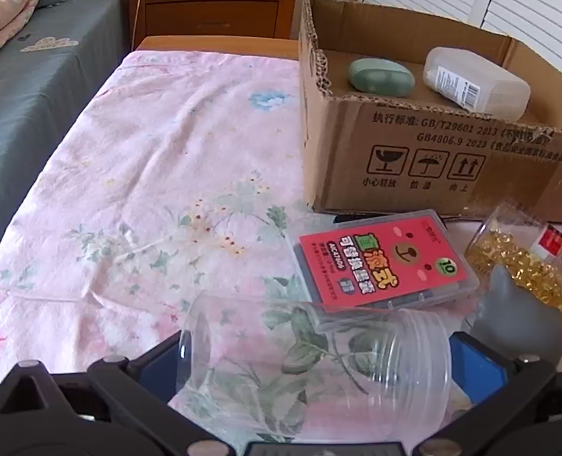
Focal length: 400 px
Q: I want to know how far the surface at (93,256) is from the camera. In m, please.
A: 0.198 metres
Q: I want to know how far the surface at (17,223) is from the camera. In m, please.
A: 0.211 metres
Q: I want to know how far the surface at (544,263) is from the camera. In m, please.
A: 0.170 metres
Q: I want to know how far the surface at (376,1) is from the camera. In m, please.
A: 1.201 metres
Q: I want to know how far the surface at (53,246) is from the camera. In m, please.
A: 0.201 metres
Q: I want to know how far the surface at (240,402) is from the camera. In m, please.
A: 0.132 metres
